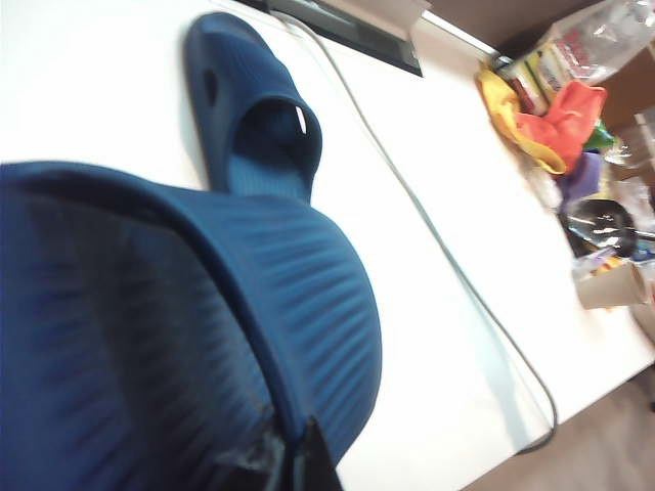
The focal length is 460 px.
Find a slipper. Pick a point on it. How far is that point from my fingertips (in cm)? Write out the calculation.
Where the fingertips would meet: pixel (290, 432), depth ≈ 9.5 cm
Slipper: pixel (258, 128), depth ≈ 45.4 cm
Ahead = object depth - fingertip depth = 45.4 - 9.5 = 35.9 cm
Right of the fingertips ≈ -6.7 cm
Down from the fingertips ≈ -15.4 cm
Distance = √(ahead² + right² + down²) = √(35.9² + (-6.7)² + (-15.4)²) = 39.6 cm
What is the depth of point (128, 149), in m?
0.378
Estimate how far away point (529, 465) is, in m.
1.708
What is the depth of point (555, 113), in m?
0.872
